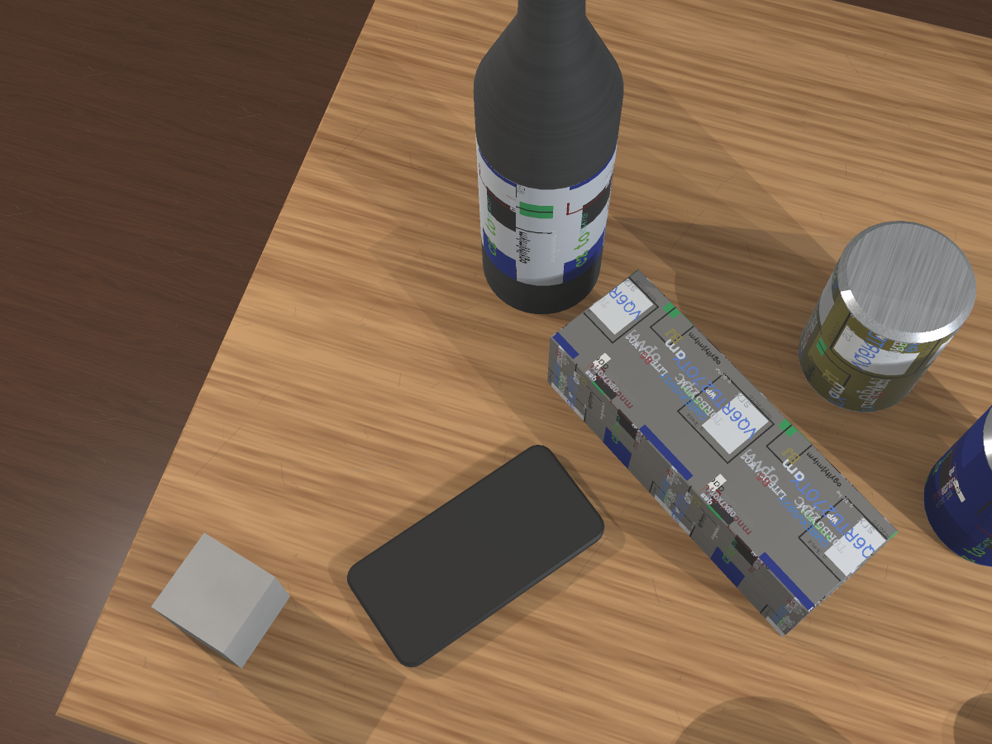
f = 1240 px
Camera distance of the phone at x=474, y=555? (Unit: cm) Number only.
71.4
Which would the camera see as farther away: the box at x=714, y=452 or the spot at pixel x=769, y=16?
spot at pixel x=769, y=16
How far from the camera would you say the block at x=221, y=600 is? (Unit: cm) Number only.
66.6
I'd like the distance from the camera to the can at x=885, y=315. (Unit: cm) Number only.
65.7
